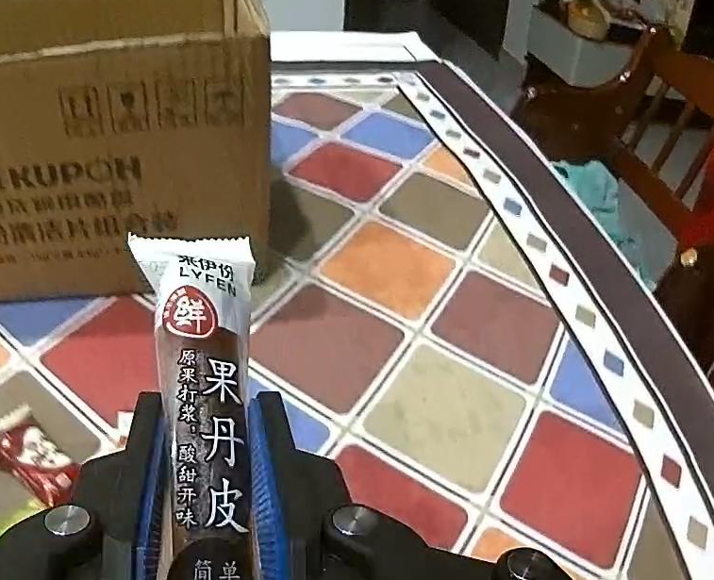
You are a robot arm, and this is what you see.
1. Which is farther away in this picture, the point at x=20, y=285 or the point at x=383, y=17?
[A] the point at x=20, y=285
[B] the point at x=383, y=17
B
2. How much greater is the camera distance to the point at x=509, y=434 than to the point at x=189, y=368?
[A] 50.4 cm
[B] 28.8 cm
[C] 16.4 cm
C
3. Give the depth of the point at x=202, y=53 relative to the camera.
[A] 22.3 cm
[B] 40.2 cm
A
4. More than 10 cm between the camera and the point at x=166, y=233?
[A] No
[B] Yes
B
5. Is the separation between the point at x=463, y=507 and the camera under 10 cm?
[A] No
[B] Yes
A
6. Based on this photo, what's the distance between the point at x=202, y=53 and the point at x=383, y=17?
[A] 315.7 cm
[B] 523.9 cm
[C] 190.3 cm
A
